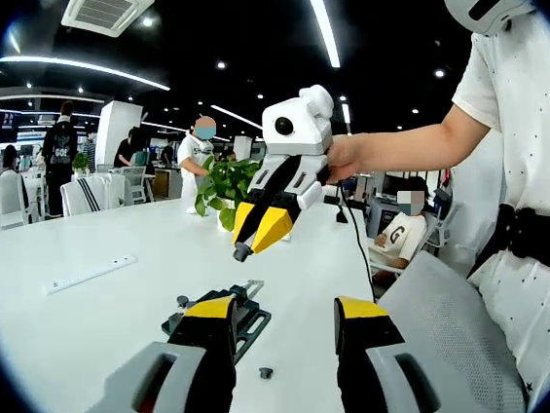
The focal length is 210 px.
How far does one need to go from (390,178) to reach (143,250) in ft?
12.817

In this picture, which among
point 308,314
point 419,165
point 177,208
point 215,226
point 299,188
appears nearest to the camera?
point 299,188

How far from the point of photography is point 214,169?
2.500 ft

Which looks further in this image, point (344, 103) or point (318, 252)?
point (344, 103)

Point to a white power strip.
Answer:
(91, 274)

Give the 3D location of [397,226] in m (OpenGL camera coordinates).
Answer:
(0.765, -0.121, -1.119)

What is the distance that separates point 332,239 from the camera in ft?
2.879

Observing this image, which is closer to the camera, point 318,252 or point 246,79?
point 318,252

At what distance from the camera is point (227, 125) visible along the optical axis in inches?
223.21

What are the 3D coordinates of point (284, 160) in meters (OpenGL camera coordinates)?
(0.012, 0.058, -0.253)

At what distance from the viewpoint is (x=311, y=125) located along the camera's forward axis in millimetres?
211

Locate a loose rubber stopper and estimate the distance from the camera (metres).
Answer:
(265, 373), 0.203 metres

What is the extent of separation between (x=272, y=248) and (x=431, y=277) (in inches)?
19.94

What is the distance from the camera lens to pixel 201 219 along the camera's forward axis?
0.920 m

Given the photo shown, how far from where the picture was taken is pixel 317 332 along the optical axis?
0.308 metres

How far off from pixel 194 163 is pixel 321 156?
1486mm

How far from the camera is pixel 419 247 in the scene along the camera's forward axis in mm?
908

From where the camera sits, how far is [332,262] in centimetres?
63.0

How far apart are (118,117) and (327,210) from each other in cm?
575.6
